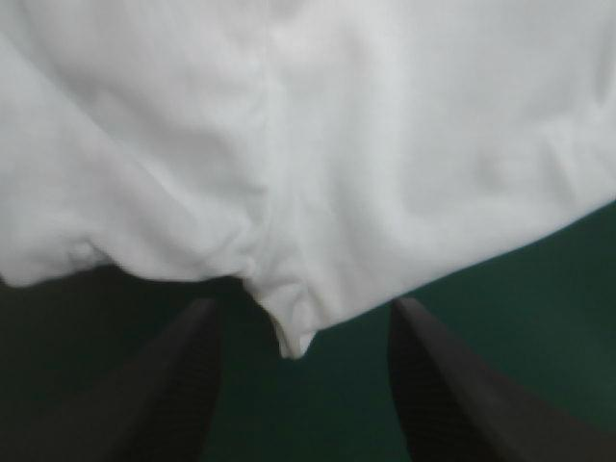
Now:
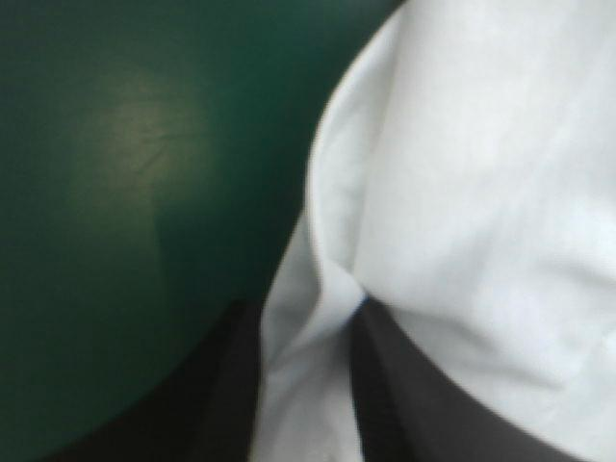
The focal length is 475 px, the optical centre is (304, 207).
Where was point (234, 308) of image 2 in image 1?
on the gripper
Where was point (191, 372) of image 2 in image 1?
on the gripper
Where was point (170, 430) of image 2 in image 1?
on the gripper
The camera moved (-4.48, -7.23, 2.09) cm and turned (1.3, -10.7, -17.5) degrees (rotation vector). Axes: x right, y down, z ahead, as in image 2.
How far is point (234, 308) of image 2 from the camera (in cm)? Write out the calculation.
Same point in image 1: it moves with the camera, so can't triangulate
Depth ≈ 10.8 cm
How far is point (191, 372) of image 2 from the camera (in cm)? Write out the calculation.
Same point in image 1: it moves with the camera, so can't triangulate
Depth ≈ 8.3 cm
